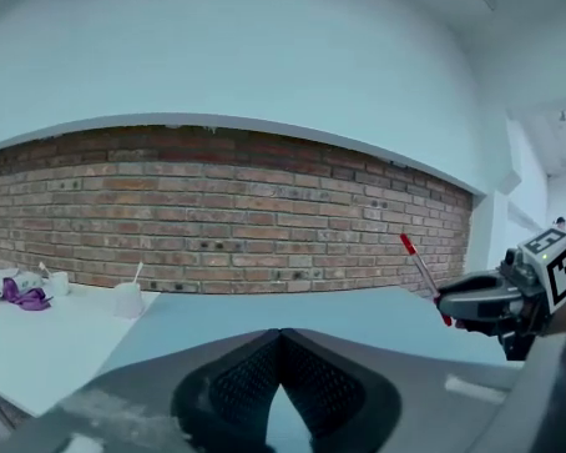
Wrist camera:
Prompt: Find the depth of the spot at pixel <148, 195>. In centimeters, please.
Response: About 60.4cm

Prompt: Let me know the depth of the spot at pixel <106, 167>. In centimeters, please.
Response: About 54.4cm

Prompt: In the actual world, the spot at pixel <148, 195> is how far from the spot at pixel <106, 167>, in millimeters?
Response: About 223mm

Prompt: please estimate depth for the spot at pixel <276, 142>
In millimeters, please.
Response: About 718mm

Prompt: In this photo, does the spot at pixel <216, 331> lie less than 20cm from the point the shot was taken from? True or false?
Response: False

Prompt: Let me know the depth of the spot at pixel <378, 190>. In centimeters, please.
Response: About 86.4cm

